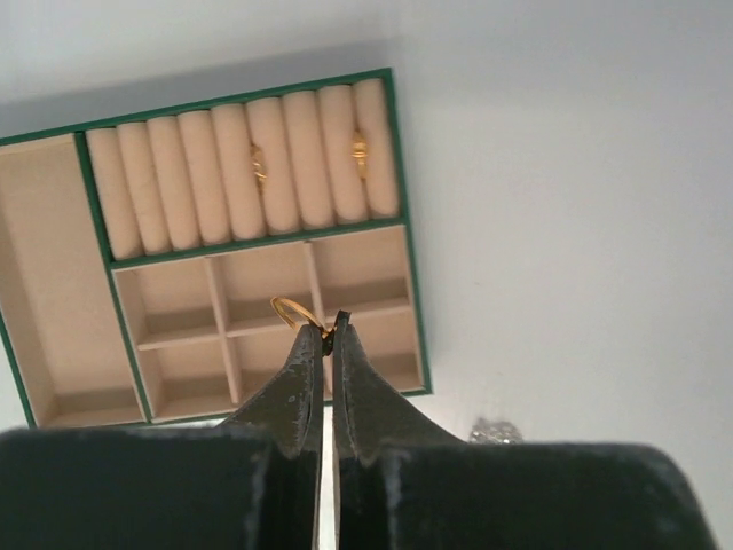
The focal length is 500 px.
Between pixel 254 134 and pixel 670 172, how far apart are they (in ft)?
0.656

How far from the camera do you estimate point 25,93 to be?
23.5cm

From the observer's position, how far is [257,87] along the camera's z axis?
9.28 inches

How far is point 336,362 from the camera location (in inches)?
4.28

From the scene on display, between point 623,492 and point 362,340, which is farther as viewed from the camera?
point 362,340

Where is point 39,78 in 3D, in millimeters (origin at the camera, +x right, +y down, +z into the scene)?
(-163, -98, 234)

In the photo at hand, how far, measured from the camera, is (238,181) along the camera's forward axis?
0.226 meters

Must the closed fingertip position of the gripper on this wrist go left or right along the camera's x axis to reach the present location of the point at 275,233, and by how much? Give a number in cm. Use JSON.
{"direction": "left", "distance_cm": 3.2}

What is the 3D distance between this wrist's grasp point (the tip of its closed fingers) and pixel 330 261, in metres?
0.096

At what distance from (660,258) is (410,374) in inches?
5.44

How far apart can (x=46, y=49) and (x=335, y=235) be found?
17.0cm

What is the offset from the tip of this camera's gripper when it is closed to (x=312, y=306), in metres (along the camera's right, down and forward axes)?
(-0.016, -0.001, 0.097)

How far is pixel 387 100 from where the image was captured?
0.724 feet

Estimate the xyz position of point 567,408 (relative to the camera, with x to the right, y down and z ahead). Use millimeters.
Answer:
(108, 72, 274)

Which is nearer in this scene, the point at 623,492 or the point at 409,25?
the point at 623,492

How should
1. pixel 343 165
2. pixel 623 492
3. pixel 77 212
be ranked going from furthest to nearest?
1. pixel 77 212
2. pixel 343 165
3. pixel 623 492

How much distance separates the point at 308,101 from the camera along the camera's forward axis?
0.220 meters

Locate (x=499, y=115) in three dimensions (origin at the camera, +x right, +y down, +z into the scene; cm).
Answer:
(6.3, -7.6, 24.0)

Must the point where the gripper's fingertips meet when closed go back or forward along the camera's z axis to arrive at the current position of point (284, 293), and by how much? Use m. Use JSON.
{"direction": "forward", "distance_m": 0.094}

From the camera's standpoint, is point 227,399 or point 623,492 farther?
point 227,399

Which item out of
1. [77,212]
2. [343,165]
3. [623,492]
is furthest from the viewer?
[77,212]

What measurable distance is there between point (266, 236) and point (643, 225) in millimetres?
185

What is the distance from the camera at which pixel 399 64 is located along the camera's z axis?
23.5 centimetres

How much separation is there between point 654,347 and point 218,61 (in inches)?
10.43

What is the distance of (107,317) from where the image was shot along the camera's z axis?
0.839 feet

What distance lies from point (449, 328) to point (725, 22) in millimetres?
188

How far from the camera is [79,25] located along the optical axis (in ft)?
0.750
